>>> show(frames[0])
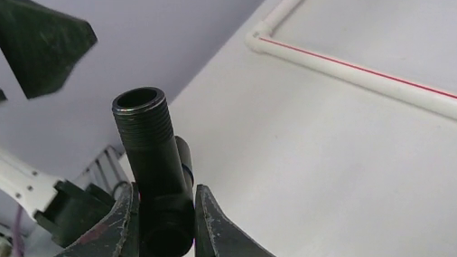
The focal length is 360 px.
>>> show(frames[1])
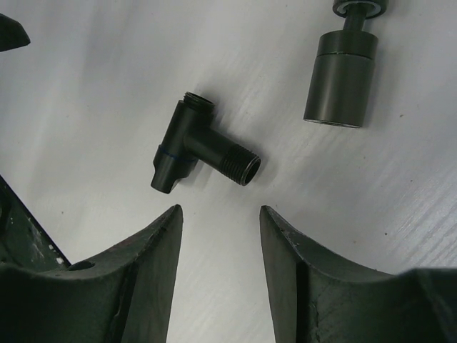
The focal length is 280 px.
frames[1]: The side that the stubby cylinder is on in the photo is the right.
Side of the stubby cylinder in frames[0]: left.
